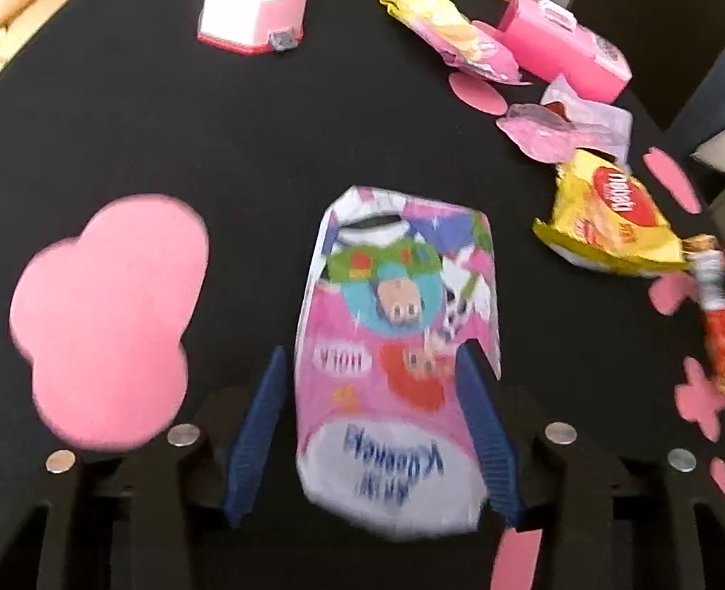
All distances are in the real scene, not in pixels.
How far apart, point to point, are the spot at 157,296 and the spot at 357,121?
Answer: Approx. 5.0 inches.
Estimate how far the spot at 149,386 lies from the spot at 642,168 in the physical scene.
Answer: Approx. 13.6 inches.
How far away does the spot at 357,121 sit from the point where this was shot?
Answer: Approx. 7.8 inches.
